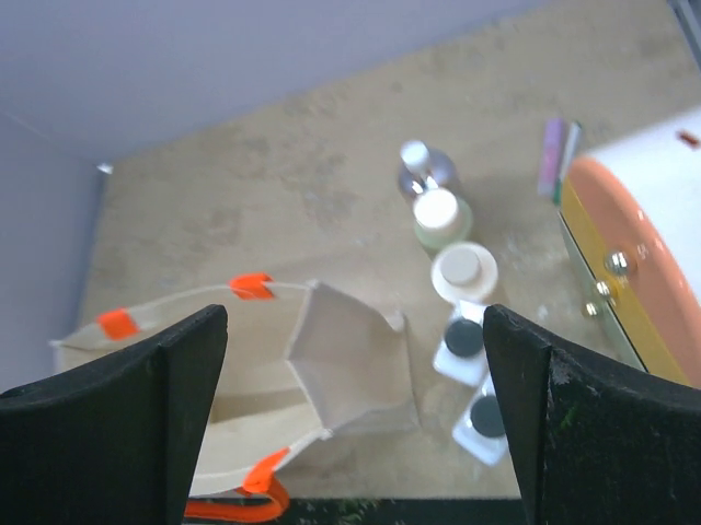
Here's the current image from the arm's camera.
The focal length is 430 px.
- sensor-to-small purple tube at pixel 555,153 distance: 579mm
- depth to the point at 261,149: 819mm
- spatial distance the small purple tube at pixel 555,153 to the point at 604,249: 257mm
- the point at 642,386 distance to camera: 78mm
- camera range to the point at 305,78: 808mm
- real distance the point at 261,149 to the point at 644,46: 633mm
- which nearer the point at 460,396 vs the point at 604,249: the point at 604,249
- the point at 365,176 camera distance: 705mm
